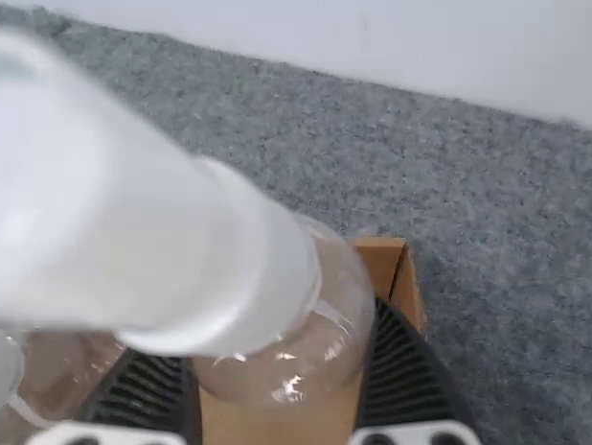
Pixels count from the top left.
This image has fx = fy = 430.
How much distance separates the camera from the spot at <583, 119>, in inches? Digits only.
11.1
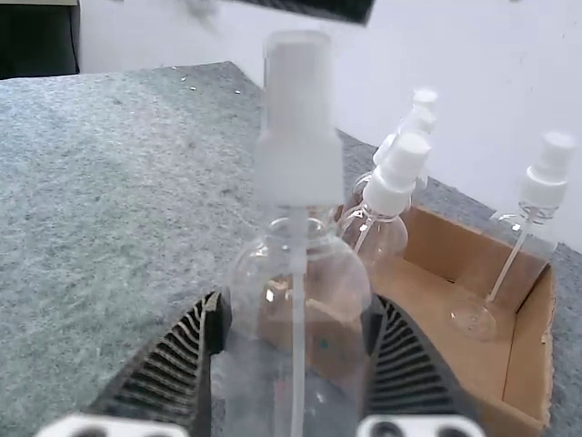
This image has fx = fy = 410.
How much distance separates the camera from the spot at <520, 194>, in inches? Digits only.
9.7
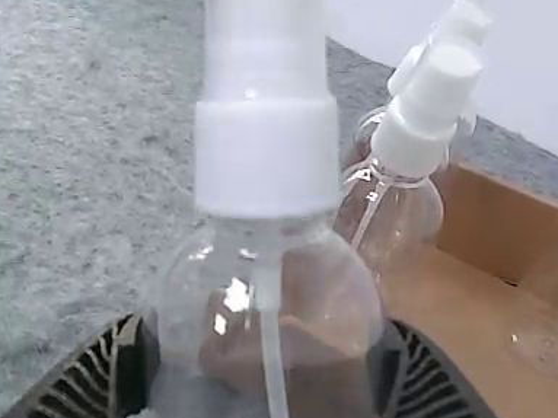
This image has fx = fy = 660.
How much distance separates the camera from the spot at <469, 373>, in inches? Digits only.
11.6
